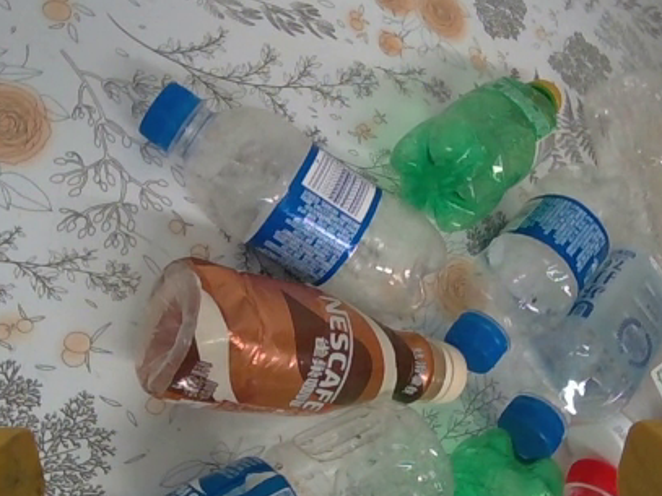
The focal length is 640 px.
Suppose this picture is shown in an ordinary, unmirrored preview. Does the brown Nescafe bottle at x=275, y=348 appear on the left or right side of the green bottle at x=470, y=145?
Left.
Consider two statements: the brown Nescafe bottle at x=275, y=348 is to the right of the green bottle at x=470, y=145, and the brown Nescafe bottle at x=275, y=348 is to the left of the green bottle at x=470, y=145. Which statement fails, the second claim or the first claim?
The first claim.
After a quarter turn clockwise of the image, which of the green bottle at x=470, y=145 or the brown Nescafe bottle at x=275, y=348 lies closer to the right edge?
The green bottle.
If the picture were flipped upside down, would the green bottle at x=470, y=145 be below the brown Nescafe bottle at x=275, y=348?
Yes.
